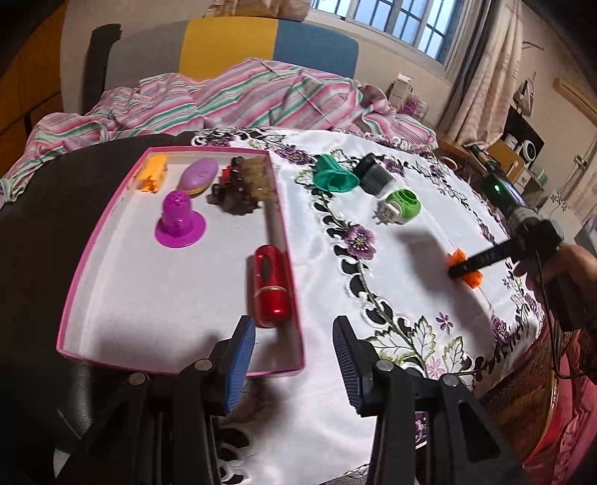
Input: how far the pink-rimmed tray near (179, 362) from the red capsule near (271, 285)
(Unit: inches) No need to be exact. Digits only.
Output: 4
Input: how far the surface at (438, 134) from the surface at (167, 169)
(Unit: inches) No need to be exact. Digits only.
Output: 57
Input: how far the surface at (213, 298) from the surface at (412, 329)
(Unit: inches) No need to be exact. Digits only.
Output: 8
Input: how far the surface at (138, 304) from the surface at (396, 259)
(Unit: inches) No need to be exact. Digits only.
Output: 11
